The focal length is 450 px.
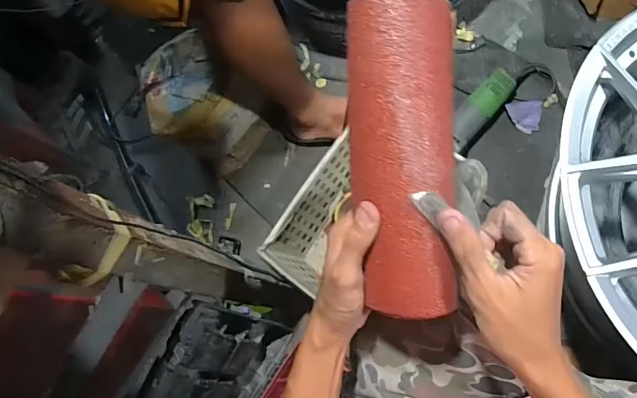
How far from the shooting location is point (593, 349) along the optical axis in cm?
60.0

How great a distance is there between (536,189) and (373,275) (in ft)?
1.952

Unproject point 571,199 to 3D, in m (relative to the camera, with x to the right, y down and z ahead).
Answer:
(0.276, -0.002, 0.432)

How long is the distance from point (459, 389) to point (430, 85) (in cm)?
30.1

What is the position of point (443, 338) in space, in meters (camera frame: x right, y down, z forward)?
(0.116, 0.134, 0.398)

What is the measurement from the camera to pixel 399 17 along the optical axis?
0.996 feet

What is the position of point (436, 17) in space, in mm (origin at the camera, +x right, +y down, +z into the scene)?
(83, -141, 312)

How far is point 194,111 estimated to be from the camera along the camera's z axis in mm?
868

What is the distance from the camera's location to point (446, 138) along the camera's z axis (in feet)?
1.067

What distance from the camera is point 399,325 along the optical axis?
0.406 metres

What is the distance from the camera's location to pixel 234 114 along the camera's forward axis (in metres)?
0.915

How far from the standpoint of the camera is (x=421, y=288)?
32.1 cm

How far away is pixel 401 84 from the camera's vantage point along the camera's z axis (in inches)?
12.08

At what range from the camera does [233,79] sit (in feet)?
2.855
